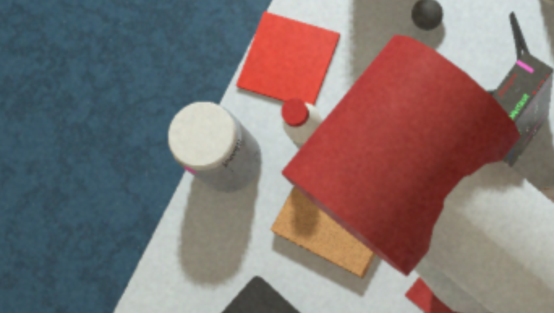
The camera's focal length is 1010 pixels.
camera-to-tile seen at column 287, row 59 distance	1.28 m
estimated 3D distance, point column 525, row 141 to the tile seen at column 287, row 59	0.32 m
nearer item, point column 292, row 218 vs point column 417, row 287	point column 417, row 287
